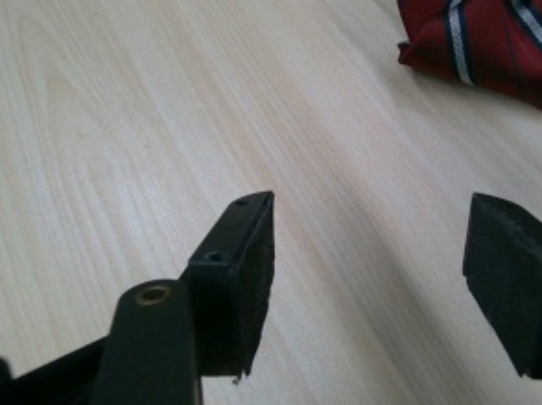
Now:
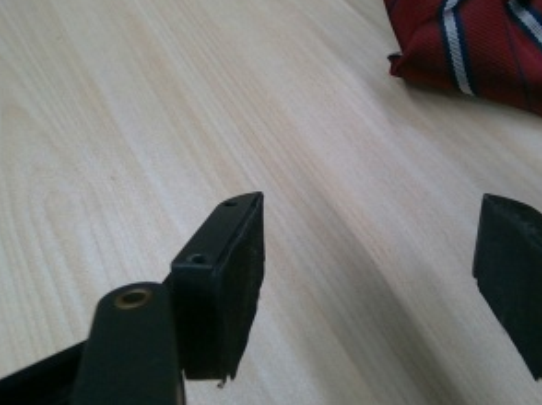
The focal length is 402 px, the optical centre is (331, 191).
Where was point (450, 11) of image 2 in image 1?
[456, 8]
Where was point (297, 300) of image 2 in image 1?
[307, 260]
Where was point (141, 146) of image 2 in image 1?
[172, 118]
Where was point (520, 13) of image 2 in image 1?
[521, 11]
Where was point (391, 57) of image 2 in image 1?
[400, 46]
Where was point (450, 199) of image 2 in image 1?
[446, 178]
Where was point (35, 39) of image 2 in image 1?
[75, 14]
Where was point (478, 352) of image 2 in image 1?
[460, 310]
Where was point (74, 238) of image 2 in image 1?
[114, 198]
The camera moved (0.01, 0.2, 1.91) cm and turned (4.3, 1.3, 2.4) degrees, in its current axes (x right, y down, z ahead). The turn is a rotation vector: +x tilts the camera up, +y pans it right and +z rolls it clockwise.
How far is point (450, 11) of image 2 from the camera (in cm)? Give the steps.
In image 1: (456, 8)
Lens distortion: small
Corrected for the turn = (456, 8) rotated by (-4.3, -1.3, -2.4) degrees = (436, 40)
Shift in y = 40 − 11 = 29 px
Pixels from centre = 40 − 191 = -151 px
Depth = (focal length × move down − pixels from centre × move ahead) ÷ shift = (402 × 0.2 − (-151) × 1.91) ÷ 29 = (80.4 − (-288.41)) ÷ 29 = 368.81 ÷ 29 = 12.7 cm
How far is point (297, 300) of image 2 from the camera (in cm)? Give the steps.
In image 1: (307, 260)
Lens distortion: small
Corrected for the turn = (307, 260) rotated by (-4.3, -1.3, -2.4) degrees = (301, 293)
Shift in y = 293 − 300 = -7 px, too small to triangulate
Estimated depth ≈ 13.5 cm
